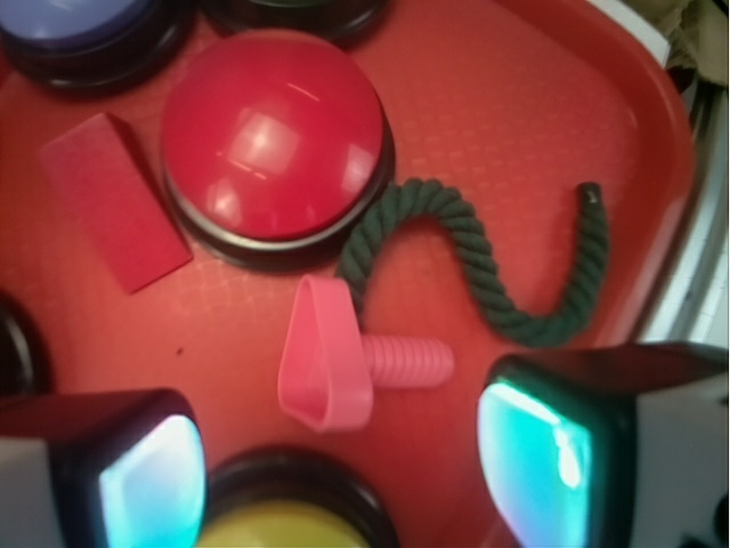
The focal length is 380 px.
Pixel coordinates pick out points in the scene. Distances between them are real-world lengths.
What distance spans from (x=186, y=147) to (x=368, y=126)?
58 millimetres

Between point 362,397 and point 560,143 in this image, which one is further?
point 560,143

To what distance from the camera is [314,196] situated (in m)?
0.12

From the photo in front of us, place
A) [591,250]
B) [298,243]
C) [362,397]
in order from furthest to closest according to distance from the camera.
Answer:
1. [591,250]
2. [298,243]
3. [362,397]

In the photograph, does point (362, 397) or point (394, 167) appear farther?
point (394, 167)

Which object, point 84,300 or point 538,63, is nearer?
point 84,300

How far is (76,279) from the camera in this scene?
5.61 inches

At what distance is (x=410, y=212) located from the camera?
13.2 cm

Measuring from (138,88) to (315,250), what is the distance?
107mm

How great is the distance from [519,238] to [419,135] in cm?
6.0

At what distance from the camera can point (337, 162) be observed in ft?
0.39

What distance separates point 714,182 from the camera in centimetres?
14.9

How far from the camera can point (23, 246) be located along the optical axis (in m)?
0.14

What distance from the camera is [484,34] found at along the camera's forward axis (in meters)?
0.17

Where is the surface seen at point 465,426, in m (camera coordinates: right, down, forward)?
(0.047, 0.058, 0.146)

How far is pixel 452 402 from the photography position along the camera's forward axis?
0.15 meters

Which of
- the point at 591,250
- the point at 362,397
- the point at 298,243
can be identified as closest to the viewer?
the point at 362,397

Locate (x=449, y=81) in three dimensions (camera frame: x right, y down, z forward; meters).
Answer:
(0.045, -0.086, 0.161)

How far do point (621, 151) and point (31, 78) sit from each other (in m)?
0.26

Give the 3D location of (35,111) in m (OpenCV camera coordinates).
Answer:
(-0.135, -0.073, 0.149)

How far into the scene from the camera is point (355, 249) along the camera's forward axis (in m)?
0.13

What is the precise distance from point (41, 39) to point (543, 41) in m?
0.21

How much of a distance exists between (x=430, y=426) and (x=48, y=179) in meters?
0.18
